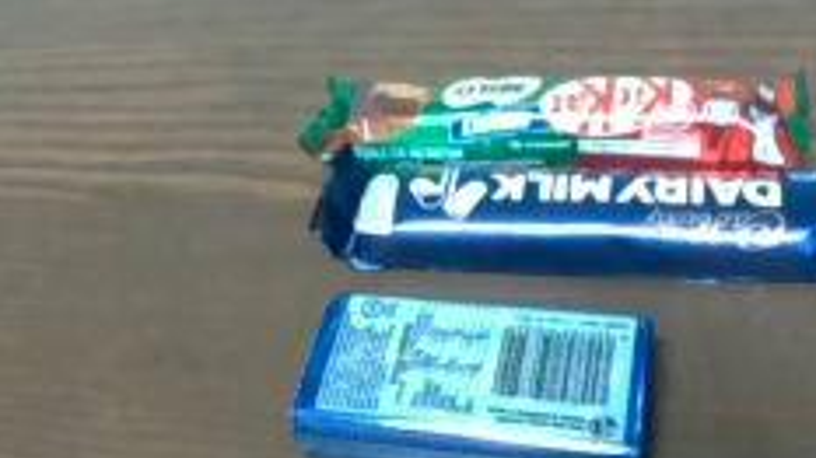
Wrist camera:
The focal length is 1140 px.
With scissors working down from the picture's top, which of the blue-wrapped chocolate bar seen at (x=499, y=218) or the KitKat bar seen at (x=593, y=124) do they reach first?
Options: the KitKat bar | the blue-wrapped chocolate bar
the KitKat bar
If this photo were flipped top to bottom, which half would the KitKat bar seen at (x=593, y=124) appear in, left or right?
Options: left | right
right
